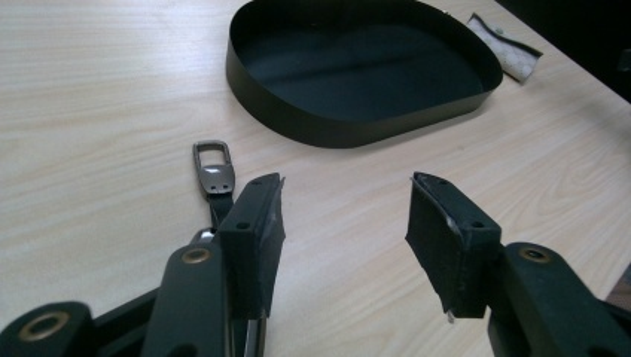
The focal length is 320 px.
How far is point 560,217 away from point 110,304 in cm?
32.6

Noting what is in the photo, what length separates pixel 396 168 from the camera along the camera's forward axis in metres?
0.245

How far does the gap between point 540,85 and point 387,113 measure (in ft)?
0.912

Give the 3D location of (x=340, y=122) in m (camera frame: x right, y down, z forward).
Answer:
(0.016, -0.037, 0.215)

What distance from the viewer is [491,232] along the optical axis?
0.229 feet

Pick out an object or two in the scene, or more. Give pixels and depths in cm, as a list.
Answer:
- strap [212,170]: 18.8 cm

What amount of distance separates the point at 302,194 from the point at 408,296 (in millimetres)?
88

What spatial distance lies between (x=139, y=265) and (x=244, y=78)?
0.131 m

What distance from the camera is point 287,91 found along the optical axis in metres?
0.257

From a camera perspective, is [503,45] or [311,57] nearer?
[311,57]

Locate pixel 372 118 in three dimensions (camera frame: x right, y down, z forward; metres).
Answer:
(0.048, -0.051, 0.271)

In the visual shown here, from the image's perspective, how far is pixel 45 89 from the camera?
7.61 inches

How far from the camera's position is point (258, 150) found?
21.5cm

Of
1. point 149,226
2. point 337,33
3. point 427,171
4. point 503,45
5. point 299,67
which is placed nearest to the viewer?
point 149,226

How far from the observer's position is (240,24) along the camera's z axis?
0.256 m

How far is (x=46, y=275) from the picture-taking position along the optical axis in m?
0.140

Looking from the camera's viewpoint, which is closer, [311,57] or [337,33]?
[311,57]

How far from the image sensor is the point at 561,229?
0.263m
